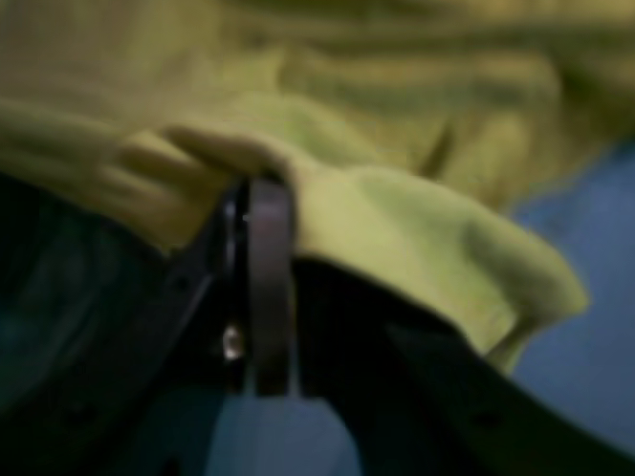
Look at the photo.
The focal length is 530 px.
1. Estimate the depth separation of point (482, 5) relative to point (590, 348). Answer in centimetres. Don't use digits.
nine centimetres
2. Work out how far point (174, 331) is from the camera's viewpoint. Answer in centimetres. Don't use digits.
seven centimetres
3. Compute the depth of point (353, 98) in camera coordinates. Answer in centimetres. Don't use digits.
twenty-nine centimetres
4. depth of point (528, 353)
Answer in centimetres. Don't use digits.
twenty-four centimetres
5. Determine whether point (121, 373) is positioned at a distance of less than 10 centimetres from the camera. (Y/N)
Y
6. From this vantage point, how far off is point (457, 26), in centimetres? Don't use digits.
thirty-two centimetres
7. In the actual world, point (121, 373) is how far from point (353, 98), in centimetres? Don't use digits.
twenty-five centimetres
